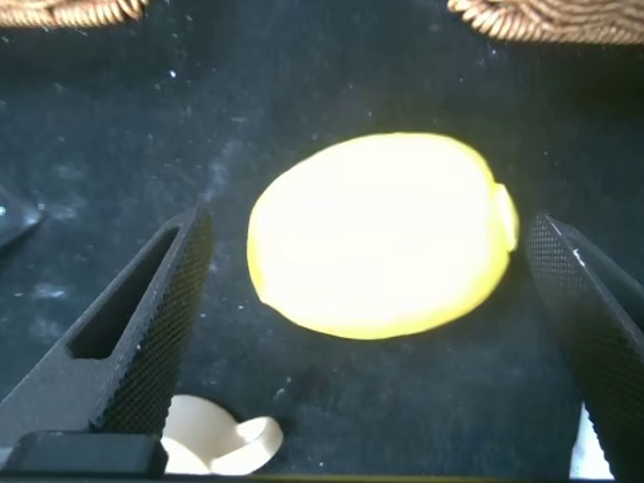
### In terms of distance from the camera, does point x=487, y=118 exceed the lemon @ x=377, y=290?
Yep

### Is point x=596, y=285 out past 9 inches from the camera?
Nope

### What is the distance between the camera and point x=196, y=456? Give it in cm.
Roughly 14.3 centimetres

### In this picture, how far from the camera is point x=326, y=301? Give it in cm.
Roughly 12.2 centimetres

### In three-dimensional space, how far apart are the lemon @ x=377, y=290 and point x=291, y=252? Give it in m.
Roughly 0.026 metres

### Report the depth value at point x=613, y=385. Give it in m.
Roughly 0.085 metres

